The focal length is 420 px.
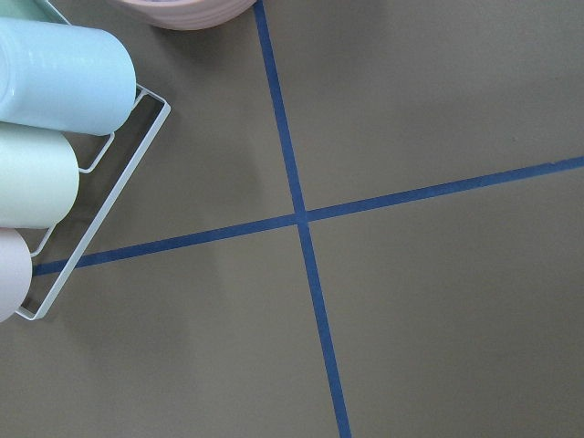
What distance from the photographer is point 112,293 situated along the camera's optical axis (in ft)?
1.257

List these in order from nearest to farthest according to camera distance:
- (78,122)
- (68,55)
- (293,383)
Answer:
(68,55) → (78,122) → (293,383)

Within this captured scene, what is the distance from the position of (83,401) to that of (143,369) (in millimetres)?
60

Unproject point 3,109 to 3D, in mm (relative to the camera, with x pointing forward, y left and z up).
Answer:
(246, 168, 65)

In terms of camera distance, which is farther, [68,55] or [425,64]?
[425,64]

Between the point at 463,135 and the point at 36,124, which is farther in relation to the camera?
the point at 463,135

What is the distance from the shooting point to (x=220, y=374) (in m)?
0.375

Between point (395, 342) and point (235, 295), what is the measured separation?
0.485 feet

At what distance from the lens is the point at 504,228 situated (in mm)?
382

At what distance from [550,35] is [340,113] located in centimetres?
21.2

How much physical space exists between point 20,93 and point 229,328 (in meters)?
0.239

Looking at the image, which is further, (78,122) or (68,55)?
(78,122)

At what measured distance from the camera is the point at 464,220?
0.384 metres

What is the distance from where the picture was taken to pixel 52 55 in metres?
0.255

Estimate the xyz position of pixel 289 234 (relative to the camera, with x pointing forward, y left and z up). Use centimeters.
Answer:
(38.5, 0.2, -1.2)

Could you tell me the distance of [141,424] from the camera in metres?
0.372

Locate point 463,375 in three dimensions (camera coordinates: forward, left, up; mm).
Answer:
(371, -149, -135)

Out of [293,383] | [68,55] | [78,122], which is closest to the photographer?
[68,55]

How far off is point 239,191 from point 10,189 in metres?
0.179

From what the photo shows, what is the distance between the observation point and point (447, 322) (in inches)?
14.79

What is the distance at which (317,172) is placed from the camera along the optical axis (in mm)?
390

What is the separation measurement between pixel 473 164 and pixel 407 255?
4.05 inches

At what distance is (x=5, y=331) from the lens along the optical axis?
1.251 ft
